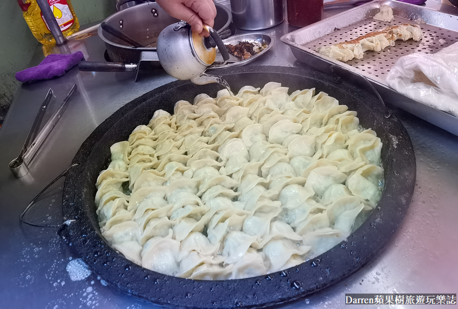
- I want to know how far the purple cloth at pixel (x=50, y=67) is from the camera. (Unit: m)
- 0.998 m
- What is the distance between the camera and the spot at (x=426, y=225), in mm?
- 534 mm
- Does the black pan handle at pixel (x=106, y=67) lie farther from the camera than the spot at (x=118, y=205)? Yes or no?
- Yes
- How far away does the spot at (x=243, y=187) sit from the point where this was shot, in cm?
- 64.5 cm
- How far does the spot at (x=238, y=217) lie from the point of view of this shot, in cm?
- 58.8 cm
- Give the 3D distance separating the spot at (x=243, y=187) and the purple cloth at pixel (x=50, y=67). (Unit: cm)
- 66.8 cm
